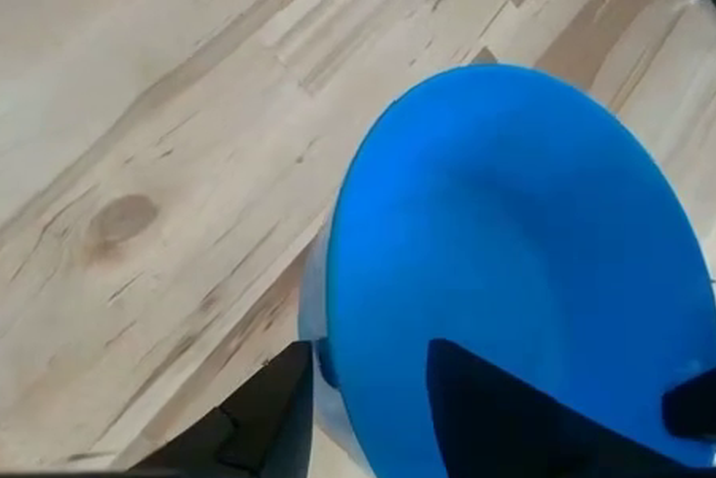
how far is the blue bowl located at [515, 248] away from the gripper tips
7 cm.
